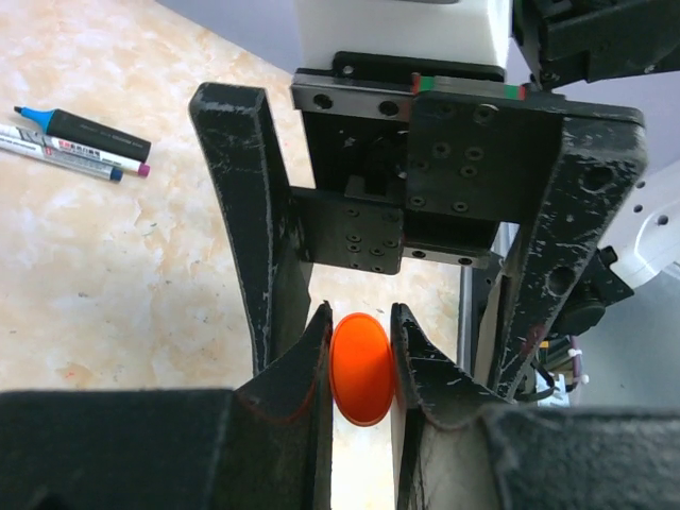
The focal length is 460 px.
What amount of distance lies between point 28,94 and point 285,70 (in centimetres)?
28.1

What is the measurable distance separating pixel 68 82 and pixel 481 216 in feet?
1.391

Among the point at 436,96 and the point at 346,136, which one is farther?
the point at 346,136

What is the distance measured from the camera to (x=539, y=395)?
40.7 cm

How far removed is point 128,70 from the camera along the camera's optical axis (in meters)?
0.466

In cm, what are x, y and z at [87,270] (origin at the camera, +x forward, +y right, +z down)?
(33.5, -17.9, 1.1)

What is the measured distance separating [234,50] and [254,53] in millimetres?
30

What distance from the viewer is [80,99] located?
0.420 m

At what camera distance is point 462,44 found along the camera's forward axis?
0.124 meters

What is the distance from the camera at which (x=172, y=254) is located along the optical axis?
0.370 metres

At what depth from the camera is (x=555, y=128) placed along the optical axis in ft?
0.390

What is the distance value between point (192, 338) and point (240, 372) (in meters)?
0.042

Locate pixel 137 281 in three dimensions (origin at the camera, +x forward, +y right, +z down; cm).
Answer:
(34.6, -14.8, 1.9)

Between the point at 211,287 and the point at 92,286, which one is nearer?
the point at 92,286

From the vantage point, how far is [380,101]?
0.443 ft

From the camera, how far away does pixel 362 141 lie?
0.162 metres

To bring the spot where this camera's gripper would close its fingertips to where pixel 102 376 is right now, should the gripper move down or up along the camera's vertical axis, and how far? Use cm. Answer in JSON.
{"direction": "down", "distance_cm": 5.8}

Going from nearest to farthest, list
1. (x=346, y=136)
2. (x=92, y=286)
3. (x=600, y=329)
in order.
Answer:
(x=346, y=136) → (x=92, y=286) → (x=600, y=329)

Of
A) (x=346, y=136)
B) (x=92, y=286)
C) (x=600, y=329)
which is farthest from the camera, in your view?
(x=600, y=329)

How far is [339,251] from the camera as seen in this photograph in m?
0.196

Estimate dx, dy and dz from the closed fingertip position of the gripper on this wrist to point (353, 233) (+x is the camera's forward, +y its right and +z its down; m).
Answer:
(0.034, -0.003, -0.028)

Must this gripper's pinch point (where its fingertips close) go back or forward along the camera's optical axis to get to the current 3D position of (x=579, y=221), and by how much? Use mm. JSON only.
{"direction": "back", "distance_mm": 27}

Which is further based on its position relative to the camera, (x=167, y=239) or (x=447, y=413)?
(x=167, y=239)

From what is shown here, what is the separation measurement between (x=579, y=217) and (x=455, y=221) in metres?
0.072

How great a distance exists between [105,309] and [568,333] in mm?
365

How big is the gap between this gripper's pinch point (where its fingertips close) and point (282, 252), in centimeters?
3.5

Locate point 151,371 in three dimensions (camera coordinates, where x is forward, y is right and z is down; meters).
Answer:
(0.314, -0.126, 0.078)
